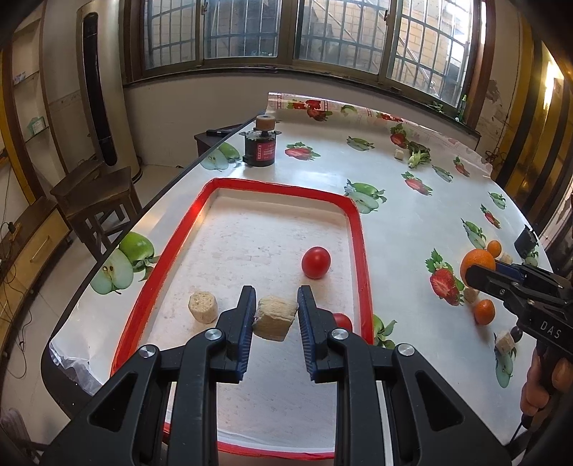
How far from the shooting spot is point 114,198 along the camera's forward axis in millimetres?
779

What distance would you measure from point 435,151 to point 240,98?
4.070 feet

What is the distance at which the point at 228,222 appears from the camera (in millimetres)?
283

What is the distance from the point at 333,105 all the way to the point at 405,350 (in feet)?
1.972

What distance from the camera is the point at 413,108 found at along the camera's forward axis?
1.009 meters

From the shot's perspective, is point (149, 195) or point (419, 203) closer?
point (419, 203)

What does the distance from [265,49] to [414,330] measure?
1715 millimetres

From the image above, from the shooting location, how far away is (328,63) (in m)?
1.077

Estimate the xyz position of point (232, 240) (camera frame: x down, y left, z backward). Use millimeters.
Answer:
(7, 52, -263)

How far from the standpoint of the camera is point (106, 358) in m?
0.141

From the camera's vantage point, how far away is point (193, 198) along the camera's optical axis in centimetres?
30.4

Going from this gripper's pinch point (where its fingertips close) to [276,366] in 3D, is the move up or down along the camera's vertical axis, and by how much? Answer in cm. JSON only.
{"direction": "down", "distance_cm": 7.8}

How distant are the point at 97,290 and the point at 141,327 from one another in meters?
0.079

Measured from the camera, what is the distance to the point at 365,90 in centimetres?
104.4

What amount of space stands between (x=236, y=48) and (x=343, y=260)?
1.726 metres

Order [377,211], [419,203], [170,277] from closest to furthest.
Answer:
[170,277] < [377,211] < [419,203]

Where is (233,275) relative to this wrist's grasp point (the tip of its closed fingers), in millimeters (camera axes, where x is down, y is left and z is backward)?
(8, 44, -98)

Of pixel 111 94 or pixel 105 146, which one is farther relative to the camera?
pixel 105 146

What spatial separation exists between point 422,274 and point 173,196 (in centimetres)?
36.1

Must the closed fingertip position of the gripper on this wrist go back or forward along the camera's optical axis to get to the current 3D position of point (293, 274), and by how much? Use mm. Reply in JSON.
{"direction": "forward", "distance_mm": 106}

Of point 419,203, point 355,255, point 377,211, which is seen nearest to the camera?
point 355,255

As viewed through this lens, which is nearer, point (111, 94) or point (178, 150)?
point (111, 94)

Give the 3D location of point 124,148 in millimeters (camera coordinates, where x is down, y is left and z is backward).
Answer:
(-733, 1286, -1450)

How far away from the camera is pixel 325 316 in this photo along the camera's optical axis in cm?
8.9

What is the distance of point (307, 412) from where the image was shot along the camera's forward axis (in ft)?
0.452

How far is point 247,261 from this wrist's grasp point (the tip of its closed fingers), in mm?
117

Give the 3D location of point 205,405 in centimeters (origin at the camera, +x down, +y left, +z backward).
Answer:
(4.4, 1.8, -4.3)
